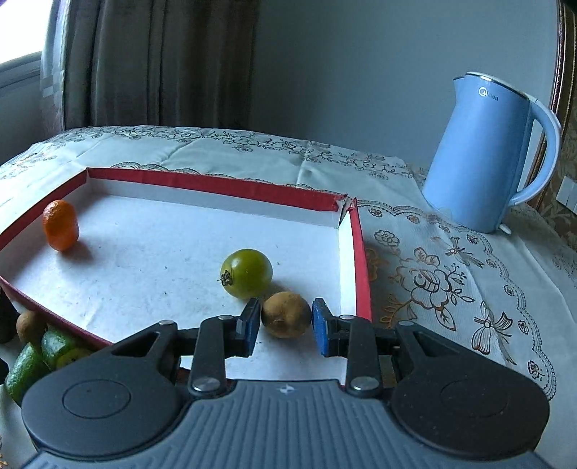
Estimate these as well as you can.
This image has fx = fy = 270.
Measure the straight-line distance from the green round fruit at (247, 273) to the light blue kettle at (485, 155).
35.2 centimeters
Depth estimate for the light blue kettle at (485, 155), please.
28.7 centimeters
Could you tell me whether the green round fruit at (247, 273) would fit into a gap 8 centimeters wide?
yes
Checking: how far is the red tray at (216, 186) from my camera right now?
26.0 centimeters
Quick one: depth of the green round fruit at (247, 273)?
16.9 centimeters
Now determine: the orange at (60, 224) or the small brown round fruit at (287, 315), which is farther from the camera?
the orange
